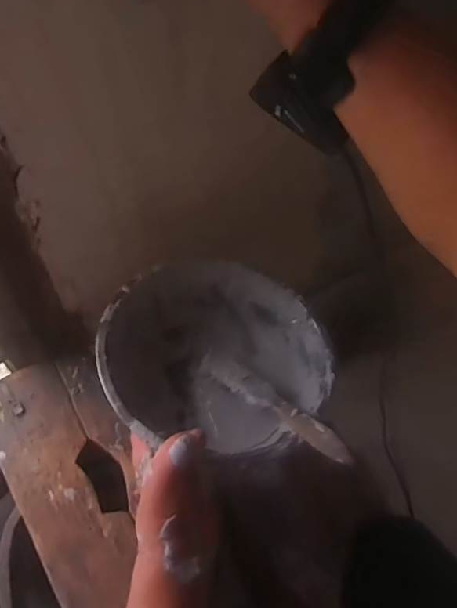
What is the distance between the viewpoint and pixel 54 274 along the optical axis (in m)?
0.509

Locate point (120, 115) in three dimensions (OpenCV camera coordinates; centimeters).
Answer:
(-9.8, -17.1, 43.4)

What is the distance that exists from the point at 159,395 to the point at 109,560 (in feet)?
0.516

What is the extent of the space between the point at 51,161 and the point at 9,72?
0.269ft

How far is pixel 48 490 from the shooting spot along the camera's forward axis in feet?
1.504

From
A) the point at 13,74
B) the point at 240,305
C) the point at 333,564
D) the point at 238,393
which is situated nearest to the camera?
the point at 13,74

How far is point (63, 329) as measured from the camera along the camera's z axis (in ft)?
1.892

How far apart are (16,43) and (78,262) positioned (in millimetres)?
228

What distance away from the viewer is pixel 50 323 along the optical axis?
55.5 centimetres

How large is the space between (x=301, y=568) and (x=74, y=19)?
2.364 ft

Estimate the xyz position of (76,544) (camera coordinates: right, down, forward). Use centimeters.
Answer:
(-13.9, 22.0, 43.2)

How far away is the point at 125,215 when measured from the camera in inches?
20.51

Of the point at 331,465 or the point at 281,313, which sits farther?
the point at 331,465

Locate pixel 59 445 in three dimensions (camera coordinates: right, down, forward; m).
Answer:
(-0.172, 0.144, 0.482)

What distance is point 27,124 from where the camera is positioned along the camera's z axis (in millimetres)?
385

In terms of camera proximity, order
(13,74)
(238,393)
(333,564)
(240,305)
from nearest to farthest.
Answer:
(13,74)
(238,393)
(240,305)
(333,564)

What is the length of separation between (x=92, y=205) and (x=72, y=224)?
0.027m

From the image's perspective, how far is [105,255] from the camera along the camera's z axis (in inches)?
21.29

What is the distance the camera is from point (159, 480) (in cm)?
33.9

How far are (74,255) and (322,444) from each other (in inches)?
12.62

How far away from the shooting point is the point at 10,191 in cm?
41.6

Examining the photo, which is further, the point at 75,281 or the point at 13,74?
the point at 75,281

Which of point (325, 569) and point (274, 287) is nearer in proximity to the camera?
point (274, 287)
